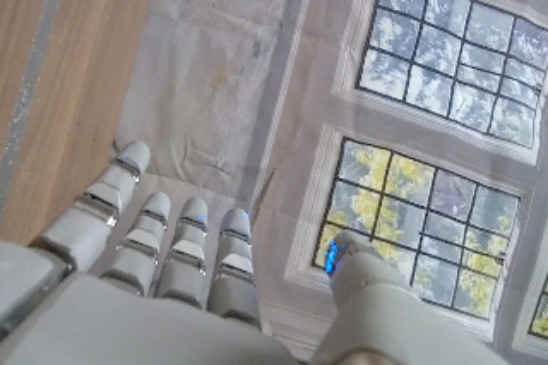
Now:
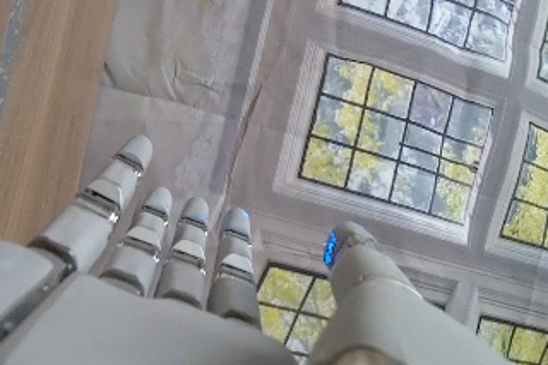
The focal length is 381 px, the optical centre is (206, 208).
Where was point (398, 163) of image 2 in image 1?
[418, 253]
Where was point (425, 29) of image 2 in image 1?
[446, 115]
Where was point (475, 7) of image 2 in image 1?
[499, 93]
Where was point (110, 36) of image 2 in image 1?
[120, 115]
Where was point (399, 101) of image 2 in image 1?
[419, 189]
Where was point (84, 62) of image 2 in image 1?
[90, 152]
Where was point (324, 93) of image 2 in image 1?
[340, 178]
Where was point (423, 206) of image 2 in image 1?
[445, 300]
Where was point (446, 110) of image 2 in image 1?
[469, 198]
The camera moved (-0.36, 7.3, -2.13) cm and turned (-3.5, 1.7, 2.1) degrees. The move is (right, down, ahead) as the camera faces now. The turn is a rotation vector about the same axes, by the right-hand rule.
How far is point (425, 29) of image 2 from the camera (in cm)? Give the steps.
Match in image 1: (446, 115)
Lens distortion: small, but non-square pixels can throw off triangulation
Depth ≈ 54.2 cm
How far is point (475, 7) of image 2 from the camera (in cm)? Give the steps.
Match in image 1: (499, 93)
Lens distortion: small, but non-square pixels can throw off triangulation
Depth ≈ 55.2 cm
